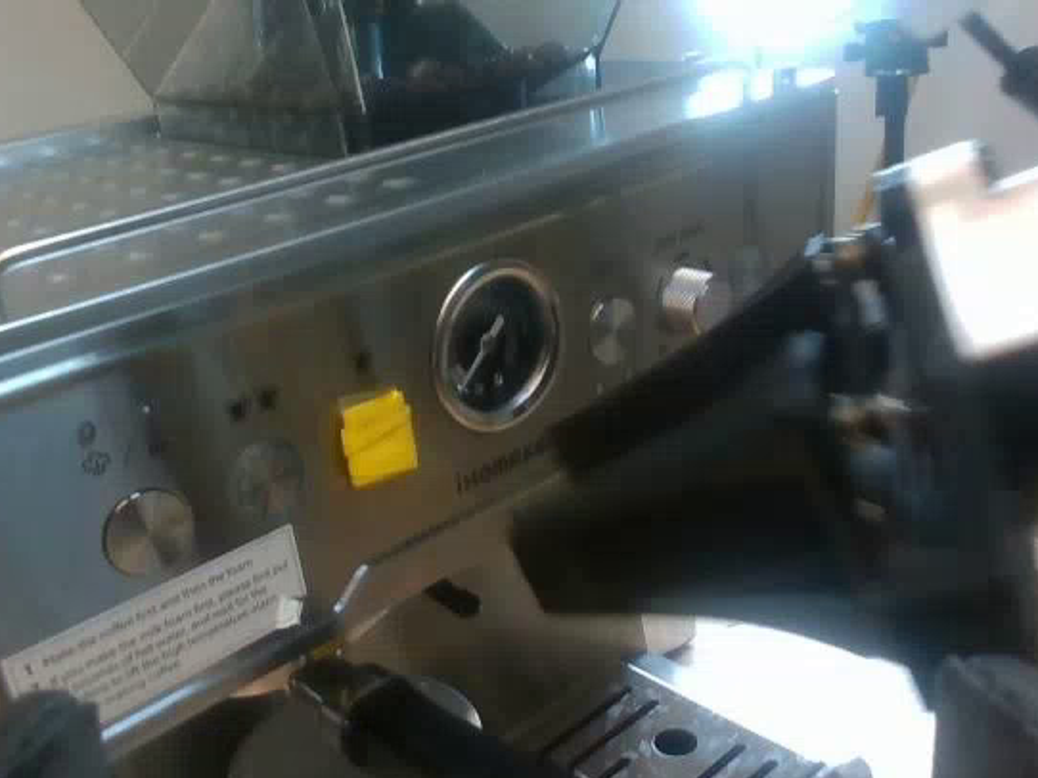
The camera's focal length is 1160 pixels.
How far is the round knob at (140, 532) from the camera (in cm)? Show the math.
Physical size: about 1.9 cm
Edge pixels: (104, 532), (192, 532)
Apparent size = 192 - 104 = 88 px
Distance from the camera = focal length * physical size / apparent size = 1160 * 1.9 / 88 = 25.0 cm
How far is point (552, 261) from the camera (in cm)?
30.9
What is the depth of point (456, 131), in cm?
30.4
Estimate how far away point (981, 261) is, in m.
0.190
